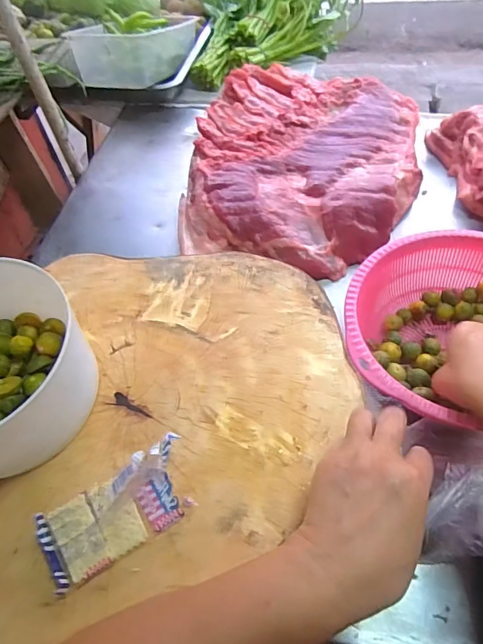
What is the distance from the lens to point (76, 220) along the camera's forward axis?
2.235 feet

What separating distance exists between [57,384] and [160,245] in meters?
0.347

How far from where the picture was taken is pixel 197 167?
662mm

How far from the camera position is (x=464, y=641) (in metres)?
0.379

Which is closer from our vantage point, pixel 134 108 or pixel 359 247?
pixel 359 247

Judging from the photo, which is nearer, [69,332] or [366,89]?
[69,332]

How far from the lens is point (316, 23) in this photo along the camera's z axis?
34.36 inches

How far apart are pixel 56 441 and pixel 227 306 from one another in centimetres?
20.5

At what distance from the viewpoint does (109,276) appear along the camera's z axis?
1.641ft

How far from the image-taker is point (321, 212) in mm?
603

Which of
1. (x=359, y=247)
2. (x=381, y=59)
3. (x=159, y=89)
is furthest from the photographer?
(x=381, y=59)

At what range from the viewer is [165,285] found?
491mm

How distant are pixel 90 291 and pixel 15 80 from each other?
365mm

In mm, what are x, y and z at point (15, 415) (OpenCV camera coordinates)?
(-157, 65, 314)

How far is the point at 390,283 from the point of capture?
1.760ft

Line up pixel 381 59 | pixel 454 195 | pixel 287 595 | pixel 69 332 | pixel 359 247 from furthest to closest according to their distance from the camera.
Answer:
pixel 381 59, pixel 454 195, pixel 359 247, pixel 69 332, pixel 287 595

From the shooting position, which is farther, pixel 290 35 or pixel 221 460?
pixel 290 35

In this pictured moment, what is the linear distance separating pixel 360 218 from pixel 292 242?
96 mm

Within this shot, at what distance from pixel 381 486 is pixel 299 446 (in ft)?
0.315

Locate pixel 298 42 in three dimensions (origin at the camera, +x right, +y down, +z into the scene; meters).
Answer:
(0.109, -0.529, 0.856)

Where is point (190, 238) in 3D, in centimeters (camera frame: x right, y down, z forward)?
(-7.1, -11.6, 62.3)

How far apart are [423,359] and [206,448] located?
264 mm

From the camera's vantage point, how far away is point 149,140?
30.75 inches
